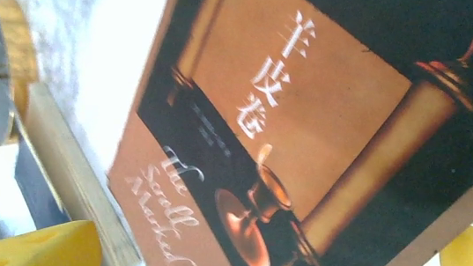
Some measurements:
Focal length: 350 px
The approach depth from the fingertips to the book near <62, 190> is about 130 mm.
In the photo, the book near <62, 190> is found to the left of the gripper.
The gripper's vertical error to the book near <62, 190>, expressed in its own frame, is 87 mm down.
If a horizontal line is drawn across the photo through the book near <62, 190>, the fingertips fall below it.
